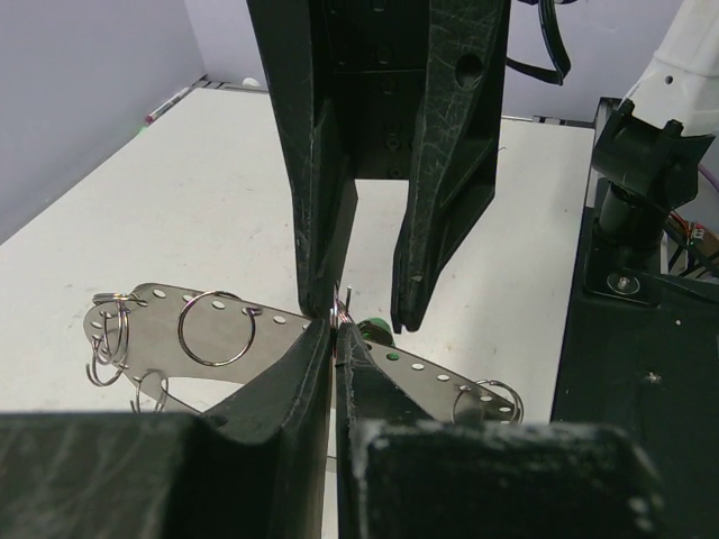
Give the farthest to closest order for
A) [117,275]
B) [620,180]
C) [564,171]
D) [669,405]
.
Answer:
[564,171] → [117,275] → [620,180] → [669,405]

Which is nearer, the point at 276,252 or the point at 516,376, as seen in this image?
the point at 516,376

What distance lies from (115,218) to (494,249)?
50.8cm

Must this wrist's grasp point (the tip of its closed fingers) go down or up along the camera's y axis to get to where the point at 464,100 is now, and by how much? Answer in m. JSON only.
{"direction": "up", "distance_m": 0.069}

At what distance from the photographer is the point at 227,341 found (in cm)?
15.4

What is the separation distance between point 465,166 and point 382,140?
0.109 ft

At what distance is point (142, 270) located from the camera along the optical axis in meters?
0.586

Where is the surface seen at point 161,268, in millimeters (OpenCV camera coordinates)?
(-240, -1, 583)

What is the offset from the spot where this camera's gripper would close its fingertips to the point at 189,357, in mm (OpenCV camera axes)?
(-49, 10, 11)

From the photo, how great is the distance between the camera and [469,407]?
167 mm

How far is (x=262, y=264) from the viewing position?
57.2 centimetres

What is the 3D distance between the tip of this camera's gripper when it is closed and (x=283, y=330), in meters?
0.017

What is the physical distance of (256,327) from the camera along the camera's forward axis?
152 millimetres

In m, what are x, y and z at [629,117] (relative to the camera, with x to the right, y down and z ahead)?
(0.245, -0.138, 0.443)

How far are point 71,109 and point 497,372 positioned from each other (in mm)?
740

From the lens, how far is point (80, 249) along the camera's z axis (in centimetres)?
62.7

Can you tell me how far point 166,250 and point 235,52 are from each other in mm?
525

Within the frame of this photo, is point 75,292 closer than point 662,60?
No

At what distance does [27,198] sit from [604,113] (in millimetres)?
875

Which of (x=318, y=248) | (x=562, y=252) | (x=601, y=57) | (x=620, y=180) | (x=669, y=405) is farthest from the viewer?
(x=601, y=57)

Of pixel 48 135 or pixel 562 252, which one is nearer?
pixel 562 252

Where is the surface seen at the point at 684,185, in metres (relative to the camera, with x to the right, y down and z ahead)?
(0.298, -0.077, 0.447)

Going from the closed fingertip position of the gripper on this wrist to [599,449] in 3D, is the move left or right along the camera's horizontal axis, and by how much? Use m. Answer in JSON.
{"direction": "right", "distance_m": 0.023}

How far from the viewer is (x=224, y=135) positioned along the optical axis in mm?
800

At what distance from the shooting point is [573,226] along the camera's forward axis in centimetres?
57.3

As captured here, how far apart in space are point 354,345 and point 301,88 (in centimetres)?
8.6

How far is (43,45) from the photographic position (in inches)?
27.05
